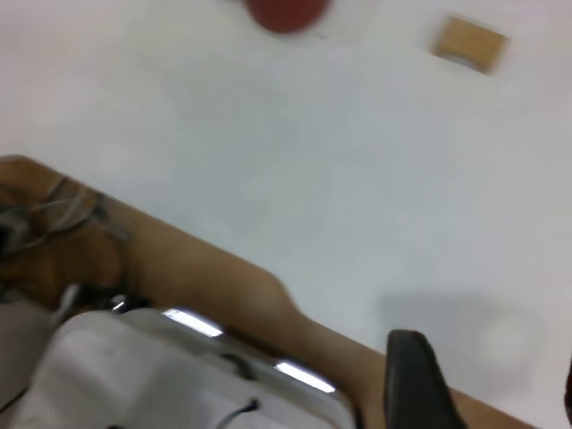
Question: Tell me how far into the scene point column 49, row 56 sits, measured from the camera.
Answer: Around 61.0 cm.

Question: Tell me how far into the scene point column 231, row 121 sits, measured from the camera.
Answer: Around 57.0 cm.

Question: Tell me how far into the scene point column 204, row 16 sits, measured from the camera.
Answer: Around 58.8 cm.

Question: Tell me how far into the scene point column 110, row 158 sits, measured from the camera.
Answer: Around 58.5 cm.

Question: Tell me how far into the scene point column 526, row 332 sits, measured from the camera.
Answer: Around 50.5 cm.

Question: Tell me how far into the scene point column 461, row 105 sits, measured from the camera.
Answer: Around 53.7 cm.

